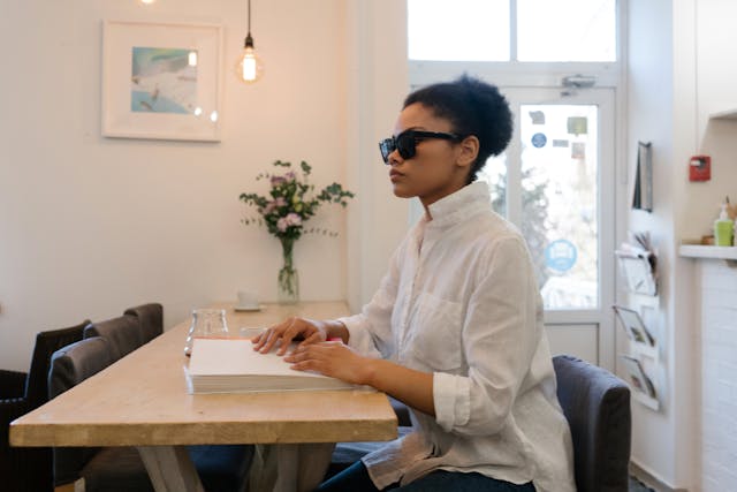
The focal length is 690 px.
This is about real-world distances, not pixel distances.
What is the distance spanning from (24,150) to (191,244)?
85cm

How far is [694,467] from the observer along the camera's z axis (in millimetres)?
2877

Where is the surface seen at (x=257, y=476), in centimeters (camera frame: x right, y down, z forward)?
(-26, 55, 165)

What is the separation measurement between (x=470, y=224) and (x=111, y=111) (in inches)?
90.8

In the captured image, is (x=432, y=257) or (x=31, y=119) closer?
(x=432, y=257)

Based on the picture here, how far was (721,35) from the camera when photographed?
113 inches

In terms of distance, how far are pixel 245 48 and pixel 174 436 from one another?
225cm

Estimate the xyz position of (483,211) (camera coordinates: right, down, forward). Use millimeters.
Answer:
(229, -69, 1381)

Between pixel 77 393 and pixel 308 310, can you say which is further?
pixel 308 310

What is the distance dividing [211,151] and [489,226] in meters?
2.16

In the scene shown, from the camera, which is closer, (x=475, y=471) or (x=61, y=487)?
(x=475, y=471)

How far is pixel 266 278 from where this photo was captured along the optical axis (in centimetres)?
325

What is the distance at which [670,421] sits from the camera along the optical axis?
2.92m

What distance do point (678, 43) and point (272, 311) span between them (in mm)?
2023

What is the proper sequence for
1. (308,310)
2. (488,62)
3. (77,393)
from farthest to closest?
(488,62) > (308,310) > (77,393)

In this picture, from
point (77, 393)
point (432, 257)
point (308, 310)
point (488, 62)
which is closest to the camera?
point (77, 393)

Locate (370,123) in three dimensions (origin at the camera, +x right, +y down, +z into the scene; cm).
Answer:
(1, -54, 308)

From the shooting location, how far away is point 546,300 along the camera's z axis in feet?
11.3

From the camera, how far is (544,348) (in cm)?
129

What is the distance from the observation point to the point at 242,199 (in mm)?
3176

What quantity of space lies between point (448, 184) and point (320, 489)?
2.24ft

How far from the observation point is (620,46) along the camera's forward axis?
11.3ft

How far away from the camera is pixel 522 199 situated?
3.41 meters
